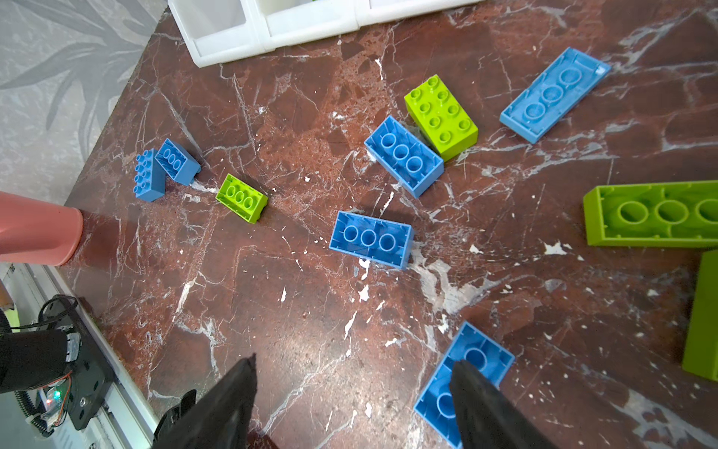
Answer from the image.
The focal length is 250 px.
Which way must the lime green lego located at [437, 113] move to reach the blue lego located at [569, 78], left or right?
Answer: right
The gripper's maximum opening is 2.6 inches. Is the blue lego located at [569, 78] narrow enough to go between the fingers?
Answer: yes
